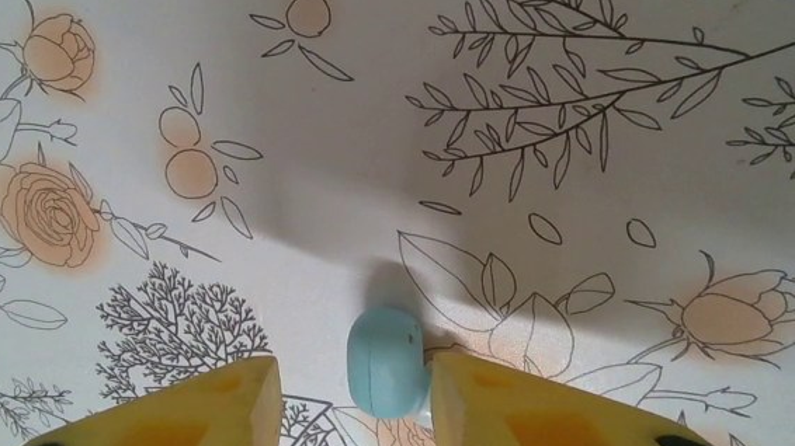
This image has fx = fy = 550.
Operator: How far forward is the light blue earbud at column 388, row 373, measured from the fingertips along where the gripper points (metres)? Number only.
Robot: 0.007
